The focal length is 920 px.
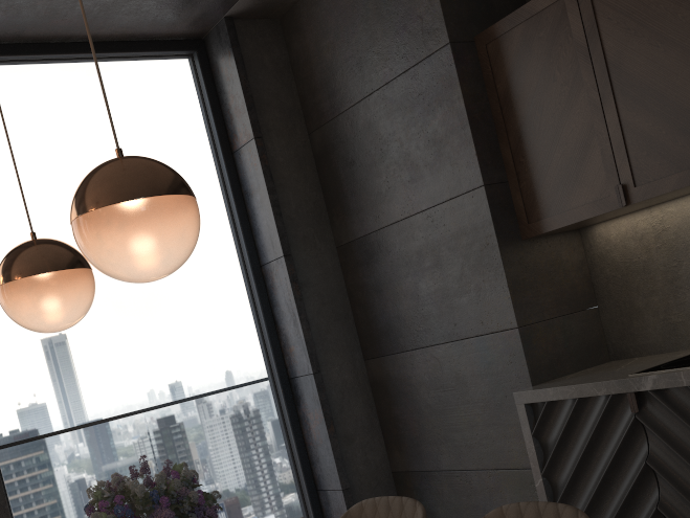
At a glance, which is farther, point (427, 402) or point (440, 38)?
point (427, 402)

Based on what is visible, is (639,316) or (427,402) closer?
(639,316)

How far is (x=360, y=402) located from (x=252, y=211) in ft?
3.68

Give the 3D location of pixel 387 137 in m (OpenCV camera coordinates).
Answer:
(0.20, -0.55, 4.33)

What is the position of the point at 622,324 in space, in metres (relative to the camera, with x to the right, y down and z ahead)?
(1.20, 0.28, 3.95)

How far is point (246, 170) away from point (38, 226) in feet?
3.48

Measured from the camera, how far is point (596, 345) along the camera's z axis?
13.1ft

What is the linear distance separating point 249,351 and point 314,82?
4.55ft

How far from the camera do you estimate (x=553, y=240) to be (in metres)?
3.99

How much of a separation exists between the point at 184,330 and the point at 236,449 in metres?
0.65

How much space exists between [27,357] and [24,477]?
1.76ft

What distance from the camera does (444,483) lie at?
4.36 meters

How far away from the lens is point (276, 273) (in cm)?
471

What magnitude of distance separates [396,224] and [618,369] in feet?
4.26

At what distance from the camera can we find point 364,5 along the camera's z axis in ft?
14.2

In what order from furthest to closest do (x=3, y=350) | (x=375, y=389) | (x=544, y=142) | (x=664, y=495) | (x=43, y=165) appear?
(x=375, y=389), (x=43, y=165), (x=3, y=350), (x=544, y=142), (x=664, y=495)

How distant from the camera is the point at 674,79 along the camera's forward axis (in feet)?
10.5

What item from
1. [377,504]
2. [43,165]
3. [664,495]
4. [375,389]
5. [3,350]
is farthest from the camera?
[375,389]

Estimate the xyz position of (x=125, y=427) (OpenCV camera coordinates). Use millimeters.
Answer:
(-1035, 793, 4331)

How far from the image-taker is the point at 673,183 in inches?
127

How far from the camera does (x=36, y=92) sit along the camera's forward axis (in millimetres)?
4471

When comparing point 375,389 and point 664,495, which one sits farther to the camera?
point 375,389

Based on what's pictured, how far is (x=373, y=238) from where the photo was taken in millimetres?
4544
